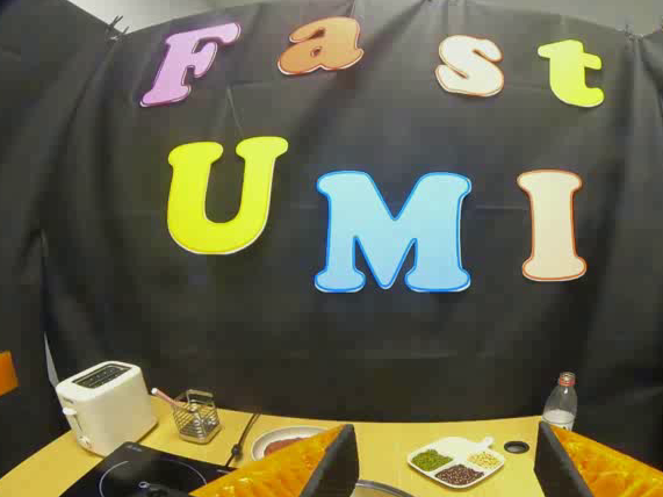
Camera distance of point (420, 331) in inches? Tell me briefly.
It's roughly 32.1 inches from the lens.
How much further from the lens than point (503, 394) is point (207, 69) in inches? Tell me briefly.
Estimated 7.8 inches.
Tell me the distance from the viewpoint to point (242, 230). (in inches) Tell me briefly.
35.5 inches.
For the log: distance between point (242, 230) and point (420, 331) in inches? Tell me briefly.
It's about 20.0 inches.
